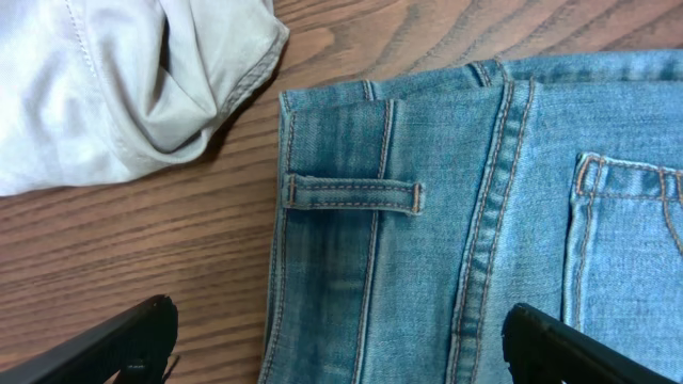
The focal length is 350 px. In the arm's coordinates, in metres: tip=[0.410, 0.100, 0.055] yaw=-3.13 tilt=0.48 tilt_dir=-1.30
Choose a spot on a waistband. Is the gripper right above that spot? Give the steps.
Waistband: at (332, 140)
Spot straight below the gripper: (352, 285)
Offset right in the picture ≈ -0.006 m
Offset up in the picture ≈ 0.053 m
Picture right, in the arm's axes = (cos(yaw), sin(yaw)) = (cos(-3.13), sin(-3.13)) = (-1.000, -0.012)
Picture up, in the arm's axes = (-sin(yaw), cos(yaw)) = (0.012, -1.000)
Move = offset right * picture right + offset up * picture up = -0.006 * (-1.000, -0.012) + 0.053 * (0.012, -1.000) = (0.007, -0.053) m
New position = tip + move = (0.410, 0.100) + (0.007, -0.053) = (0.417, 0.047) m
Distance to move = sqrt(0.007^2 + (-0.053)^2) = 0.053 m
Lined up (within 0.02 m)? 0.053 >= 0.02, so no
